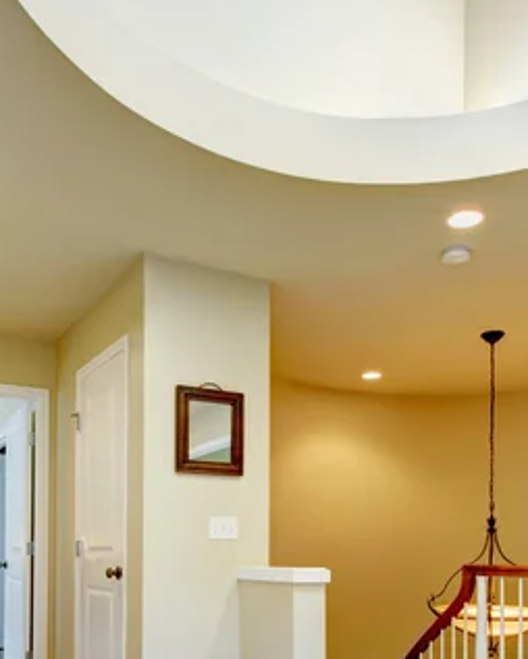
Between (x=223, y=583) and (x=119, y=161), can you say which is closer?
(x=119, y=161)

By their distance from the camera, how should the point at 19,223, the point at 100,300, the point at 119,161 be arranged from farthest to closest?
the point at 100,300, the point at 19,223, the point at 119,161

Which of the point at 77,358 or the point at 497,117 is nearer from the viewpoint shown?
the point at 497,117

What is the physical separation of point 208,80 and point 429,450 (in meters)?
5.31

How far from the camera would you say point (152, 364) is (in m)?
3.68

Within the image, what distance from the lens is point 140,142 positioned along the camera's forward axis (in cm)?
271

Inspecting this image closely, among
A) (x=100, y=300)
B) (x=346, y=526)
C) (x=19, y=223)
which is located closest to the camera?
(x=19, y=223)

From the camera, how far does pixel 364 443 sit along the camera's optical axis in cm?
722

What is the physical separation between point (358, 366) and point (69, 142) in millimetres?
3852

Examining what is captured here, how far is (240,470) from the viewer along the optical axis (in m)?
3.81

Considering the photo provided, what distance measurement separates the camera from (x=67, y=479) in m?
4.69

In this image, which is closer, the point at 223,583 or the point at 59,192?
the point at 59,192

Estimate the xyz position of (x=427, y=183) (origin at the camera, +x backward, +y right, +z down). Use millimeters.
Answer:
(-3038, 620, -544)

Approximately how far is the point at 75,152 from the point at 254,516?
197 cm

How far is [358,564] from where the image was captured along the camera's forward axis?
6977 millimetres

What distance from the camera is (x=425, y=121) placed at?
3034 mm

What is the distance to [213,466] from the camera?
3.72m

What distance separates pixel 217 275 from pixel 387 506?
13.2ft

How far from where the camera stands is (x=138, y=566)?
11.5 feet

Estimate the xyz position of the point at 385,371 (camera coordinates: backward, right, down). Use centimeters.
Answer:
(-632, 99, 35)

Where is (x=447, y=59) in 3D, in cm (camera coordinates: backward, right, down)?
(-361, 82, -119)

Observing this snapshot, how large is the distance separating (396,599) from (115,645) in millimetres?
4046

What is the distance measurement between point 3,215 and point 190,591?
1.88 m
